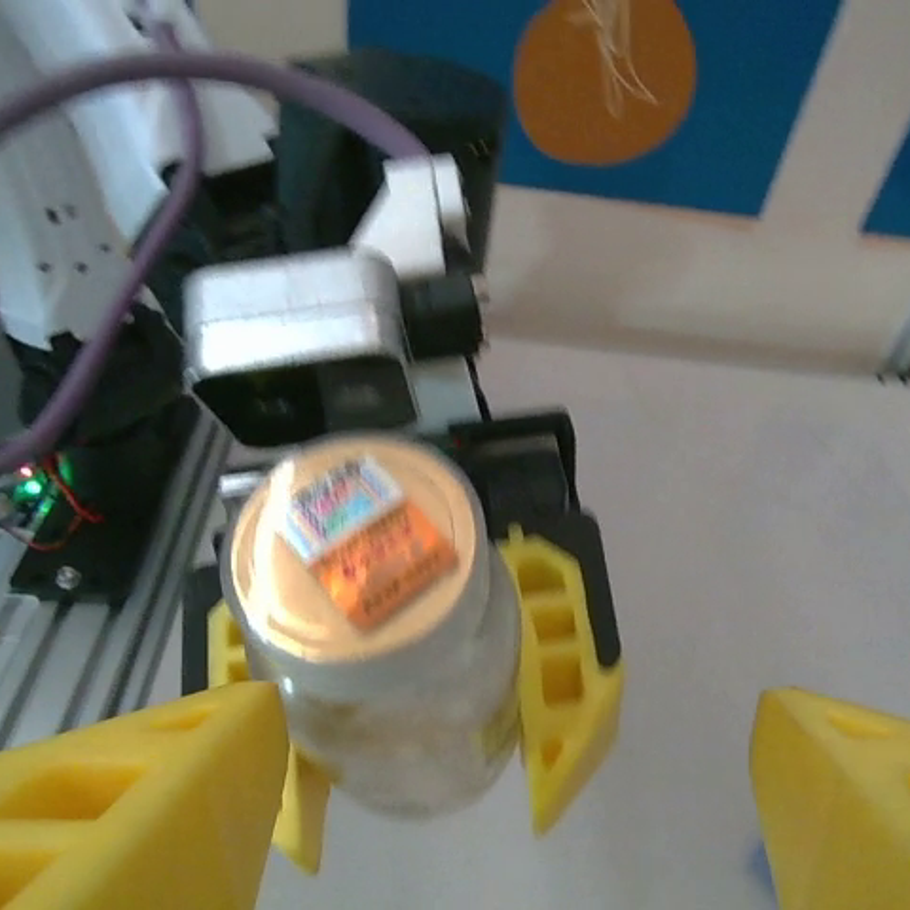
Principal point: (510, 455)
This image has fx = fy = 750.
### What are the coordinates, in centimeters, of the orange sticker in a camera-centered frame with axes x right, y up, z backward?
(-1.7, -1.5, -10.8)

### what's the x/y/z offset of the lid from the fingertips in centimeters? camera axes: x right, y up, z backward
(-3.4, 1.5, -1.2)

